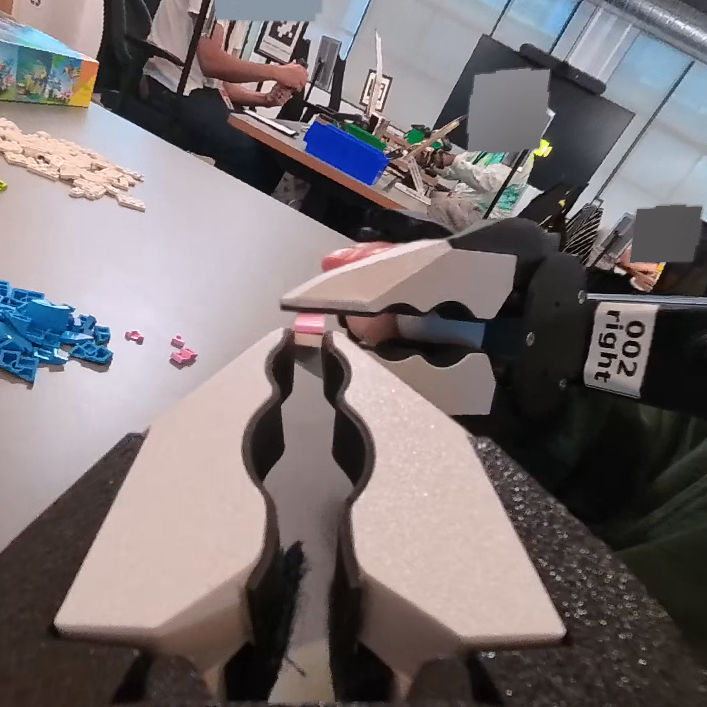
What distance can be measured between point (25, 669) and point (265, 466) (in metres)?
0.056

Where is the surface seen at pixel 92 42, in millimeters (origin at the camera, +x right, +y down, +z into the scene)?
(-1989, -2316, 3924)

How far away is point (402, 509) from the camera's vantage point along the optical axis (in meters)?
0.080

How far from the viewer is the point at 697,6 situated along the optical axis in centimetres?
524.1

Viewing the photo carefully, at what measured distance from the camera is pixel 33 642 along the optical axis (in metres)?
0.056

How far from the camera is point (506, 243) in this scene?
0.680 ft

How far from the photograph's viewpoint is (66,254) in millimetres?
345

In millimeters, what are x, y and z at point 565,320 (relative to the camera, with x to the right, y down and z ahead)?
(90, -12, 238)

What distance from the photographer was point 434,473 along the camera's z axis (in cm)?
8.8

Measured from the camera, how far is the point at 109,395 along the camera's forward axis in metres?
0.245

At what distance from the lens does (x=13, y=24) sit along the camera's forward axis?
0.643 metres

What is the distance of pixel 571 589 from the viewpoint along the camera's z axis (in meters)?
0.070

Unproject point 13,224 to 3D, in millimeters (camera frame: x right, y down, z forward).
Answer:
(-235, -87, 343)
